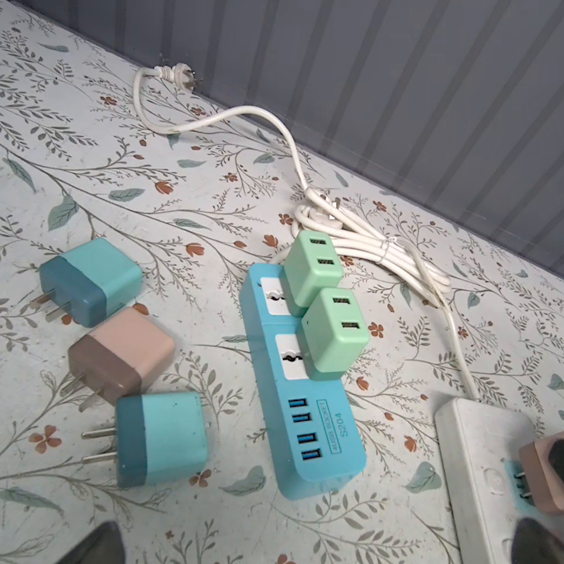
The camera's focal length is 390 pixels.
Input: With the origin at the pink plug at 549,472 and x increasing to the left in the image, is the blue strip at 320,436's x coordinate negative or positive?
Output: Positive
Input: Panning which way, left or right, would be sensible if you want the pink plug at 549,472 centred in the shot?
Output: Right
